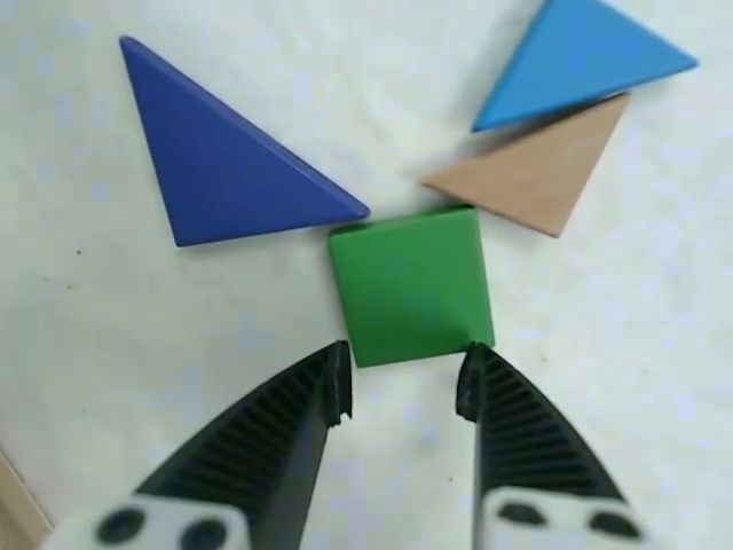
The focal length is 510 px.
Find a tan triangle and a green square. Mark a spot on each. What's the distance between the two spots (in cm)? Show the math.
Tan triangle: pixel (534, 172), depth ≈ 11.2 cm
Green square: pixel (412, 280), depth ≈ 12.2 cm
Gap in the image plane ≈ 3.5 cm
Depth gap = 12.2 - 11.2 = 1.0 cm
Distance = √(gap in the image plane² + depth gap²) = √(3.5² + 1.0²) = 3.6 cm
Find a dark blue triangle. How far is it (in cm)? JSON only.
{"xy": [219, 162], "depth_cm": 11.7}
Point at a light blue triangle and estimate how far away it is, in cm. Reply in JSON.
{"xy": [573, 57], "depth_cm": 10.4}
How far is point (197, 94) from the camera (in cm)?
11.3
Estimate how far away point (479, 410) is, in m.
0.103
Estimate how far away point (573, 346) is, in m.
0.133
